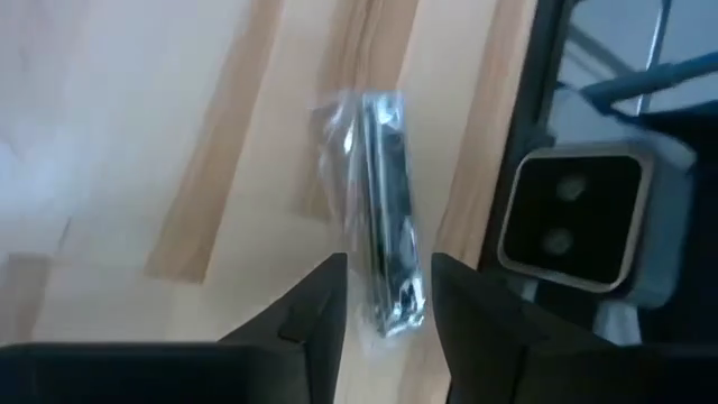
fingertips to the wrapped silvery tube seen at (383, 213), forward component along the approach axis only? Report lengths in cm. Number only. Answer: 1.8
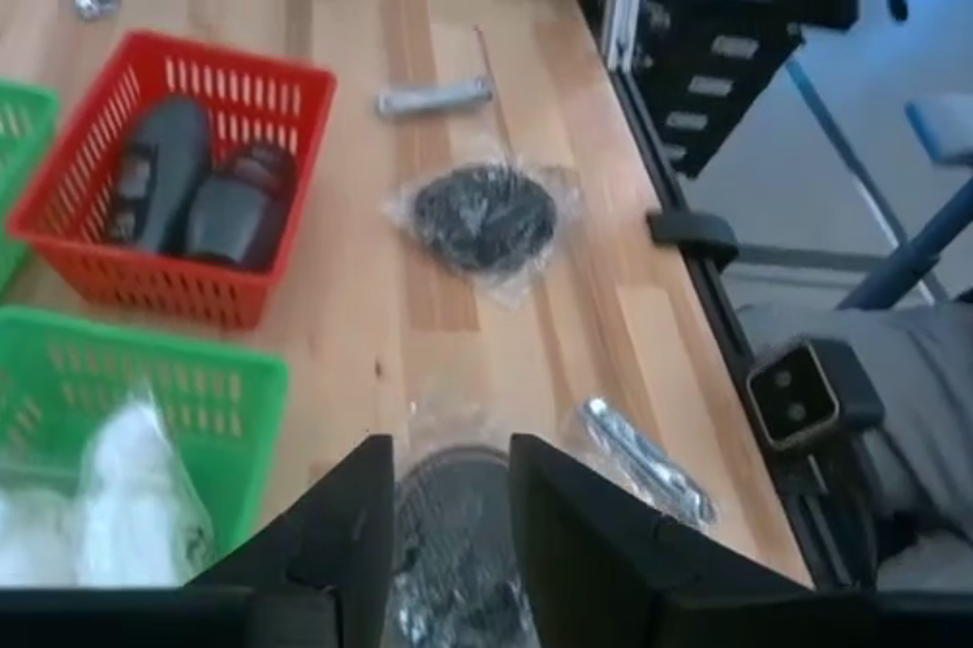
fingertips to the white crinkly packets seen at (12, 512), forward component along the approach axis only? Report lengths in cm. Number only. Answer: 7.8
